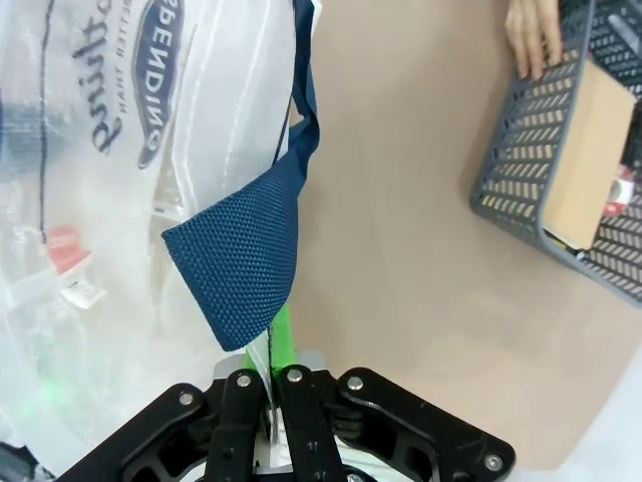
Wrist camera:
Between pixel x=434, y=255 and pixel x=296, y=414, the one that comes first in depth is pixel x=296, y=414.
The camera is separated from pixel x=251, y=310 by 96 millimeters.
The Euclidean distance from pixel x=507, y=387 to pixel x=434, y=45 measures 432 millimeters.
